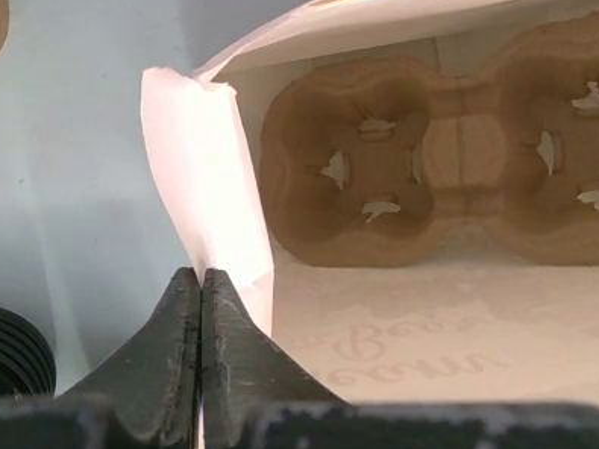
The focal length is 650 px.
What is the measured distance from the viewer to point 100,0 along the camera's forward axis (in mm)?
354

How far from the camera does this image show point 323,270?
0.332 metres

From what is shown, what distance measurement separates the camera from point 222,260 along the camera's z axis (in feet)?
0.462

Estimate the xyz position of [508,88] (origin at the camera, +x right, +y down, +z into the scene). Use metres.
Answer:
(0.085, -0.057, 0.282)

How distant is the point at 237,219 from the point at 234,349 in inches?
1.94

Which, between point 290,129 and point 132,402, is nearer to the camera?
point 132,402

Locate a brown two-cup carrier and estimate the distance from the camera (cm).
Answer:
[504, 135], 28.8 cm

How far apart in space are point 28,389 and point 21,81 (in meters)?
0.173

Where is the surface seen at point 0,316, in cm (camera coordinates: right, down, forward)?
(-17.2, 5.3, 35.7)

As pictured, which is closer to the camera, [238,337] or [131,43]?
[238,337]

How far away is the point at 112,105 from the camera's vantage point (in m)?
0.367

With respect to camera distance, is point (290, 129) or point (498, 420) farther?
point (290, 129)

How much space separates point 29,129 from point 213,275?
0.907 feet

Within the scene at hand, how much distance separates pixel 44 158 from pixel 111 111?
49 mm

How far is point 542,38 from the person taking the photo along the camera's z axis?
0.268 m

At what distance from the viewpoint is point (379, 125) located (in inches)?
13.64

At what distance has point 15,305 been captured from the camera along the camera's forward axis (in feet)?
1.260

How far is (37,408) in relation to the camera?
3.2 centimetres
